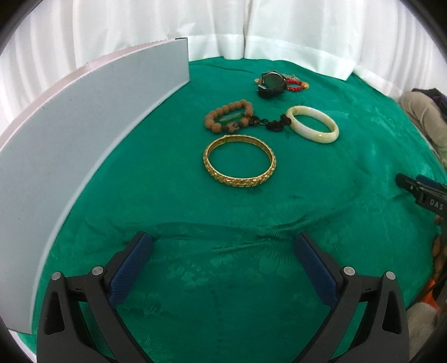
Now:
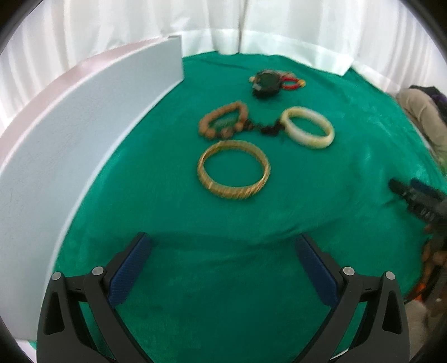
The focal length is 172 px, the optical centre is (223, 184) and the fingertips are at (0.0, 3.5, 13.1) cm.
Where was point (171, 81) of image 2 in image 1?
[177, 81]
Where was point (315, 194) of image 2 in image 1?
[323, 186]
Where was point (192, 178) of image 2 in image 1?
[196, 168]
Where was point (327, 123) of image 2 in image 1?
[332, 120]
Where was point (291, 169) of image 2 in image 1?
[297, 161]
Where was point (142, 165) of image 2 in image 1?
[145, 158]
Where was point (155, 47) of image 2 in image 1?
[161, 47]
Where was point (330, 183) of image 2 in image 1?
[336, 176]
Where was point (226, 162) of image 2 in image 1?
[232, 153]
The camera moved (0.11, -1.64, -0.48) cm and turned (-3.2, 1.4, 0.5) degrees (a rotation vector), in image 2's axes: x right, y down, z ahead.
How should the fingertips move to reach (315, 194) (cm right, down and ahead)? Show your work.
Same point in image 1: (323, 186)
Lens distortion: too large to triangulate
Estimated depth ≈ 14.7 cm
Right of the camera ≈ 8.9 cm
Down from the camera ≈ 0.9 cm
From the fingertips = (right, down, depth) − fingertips = (8.9, 0.9, 14.7) − (0.0, 3.5, 13.1) = (8.9, -2.6, 1.6) cm
Would closing now pinch that exact spot? no
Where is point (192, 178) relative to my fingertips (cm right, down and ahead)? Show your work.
Same point in image 1: (196, 168)
Lens distortion: small
Without the rotation = (196, 168) rotated by (3.2, -1.4, -0.5) degrees = (191, 158)
Disparity in y = 158 − 178 = -20 px
Pixels from centre = 158 − 184 = -26 px
Depth = (focal length × move down − pixels from centre × move ahead) ÷ disparity = (172 × (-1.64) − (-26) × (-0.48)) ÷ (-20) = (-282.08 − 12.48) ÷ (-20) = -294.56 ÷ (-20) = 14.7 cm
Right of the camera = (x − centre x) × depth ÷ focal length = (192 − 223) × 14.7 ÷ 172 = -2.6 cm
Down from the camera = (y − centre y) × depth ÷ focal length = (178 − 184) × 14.7 ÷ 172 = -0.5 cm
From the fingertips = (right, down, depth) − fingertips = (-2.6, -0.5, 14.7) − (0.0, 3.5, 13.1) = (-2.6, -4.0, 1.6) cm
Would closing now pinch that exact spot? no
